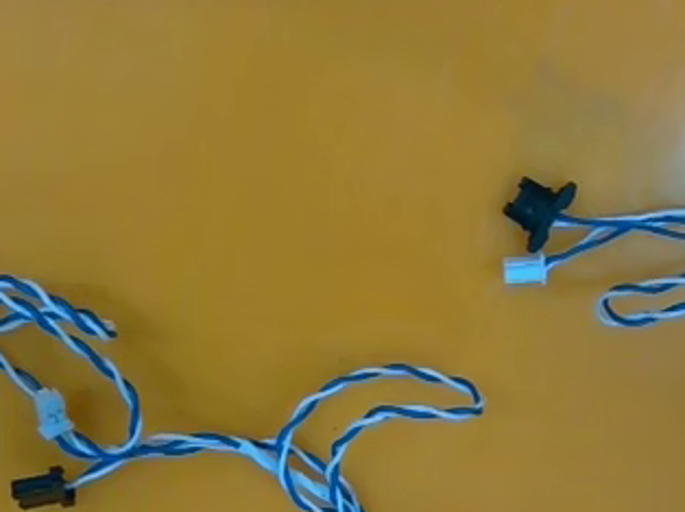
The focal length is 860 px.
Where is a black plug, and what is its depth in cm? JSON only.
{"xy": [38, 484], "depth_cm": 16.9}
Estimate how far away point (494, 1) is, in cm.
16.1
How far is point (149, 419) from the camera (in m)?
0.176
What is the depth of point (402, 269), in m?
0.172
